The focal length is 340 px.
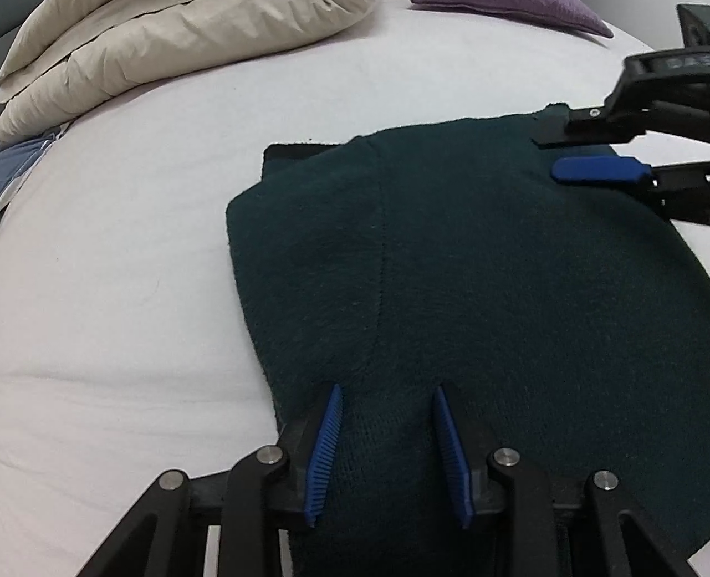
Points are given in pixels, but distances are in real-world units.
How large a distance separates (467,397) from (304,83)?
33.1 cm

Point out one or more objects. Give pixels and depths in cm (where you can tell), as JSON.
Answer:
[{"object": "rolled beige duvet", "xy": [194, 21]}, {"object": "dark green knit garment", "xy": [470, 264], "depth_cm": 14.0}, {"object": "white bed sheet", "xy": [111, 281], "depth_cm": 18.6}]

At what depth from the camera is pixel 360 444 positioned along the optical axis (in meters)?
0.105

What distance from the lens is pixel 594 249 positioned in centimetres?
13.4

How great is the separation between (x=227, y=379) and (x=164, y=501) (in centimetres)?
8.7

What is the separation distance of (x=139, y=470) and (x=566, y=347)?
20.0cm

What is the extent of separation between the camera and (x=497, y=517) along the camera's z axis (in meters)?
0.058

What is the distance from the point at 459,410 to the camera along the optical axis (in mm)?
93

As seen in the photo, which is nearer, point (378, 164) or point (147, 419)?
point (147, 419)

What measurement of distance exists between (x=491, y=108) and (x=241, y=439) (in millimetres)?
306

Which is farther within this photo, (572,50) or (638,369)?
(572,50)

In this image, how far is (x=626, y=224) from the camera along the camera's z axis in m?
0.137

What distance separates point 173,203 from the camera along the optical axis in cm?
21.8

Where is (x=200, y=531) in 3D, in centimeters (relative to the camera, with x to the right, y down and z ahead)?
(-3.9, 5.7, 6.0)

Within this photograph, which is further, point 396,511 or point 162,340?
point 162,340

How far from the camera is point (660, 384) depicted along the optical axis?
0.096 m

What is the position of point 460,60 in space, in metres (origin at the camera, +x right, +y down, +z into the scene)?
(0.118, -0.277, 0.326)

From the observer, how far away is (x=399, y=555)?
84mm
